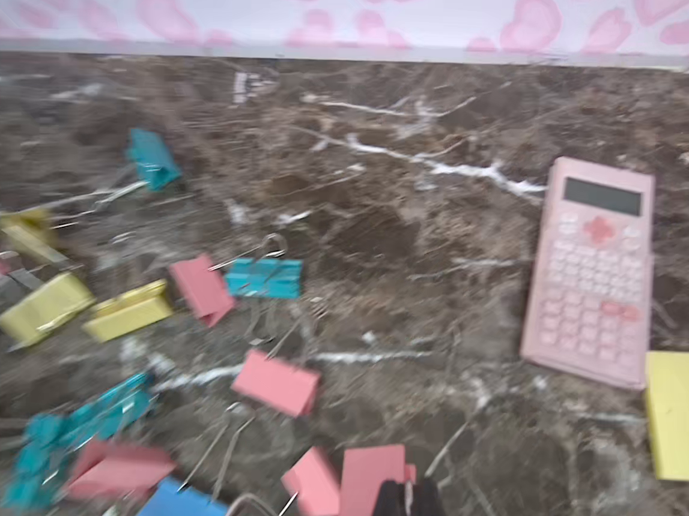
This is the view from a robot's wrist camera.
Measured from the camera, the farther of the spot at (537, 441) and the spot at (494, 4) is the spot at (494, 4).
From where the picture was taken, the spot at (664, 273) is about 28 cm away.
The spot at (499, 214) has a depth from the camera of 32 cm.
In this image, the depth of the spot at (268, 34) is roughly 46 cm.
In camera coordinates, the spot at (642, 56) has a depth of 37 cm.
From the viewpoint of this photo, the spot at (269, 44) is 45 cm away.
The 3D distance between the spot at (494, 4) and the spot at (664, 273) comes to 28 cm.
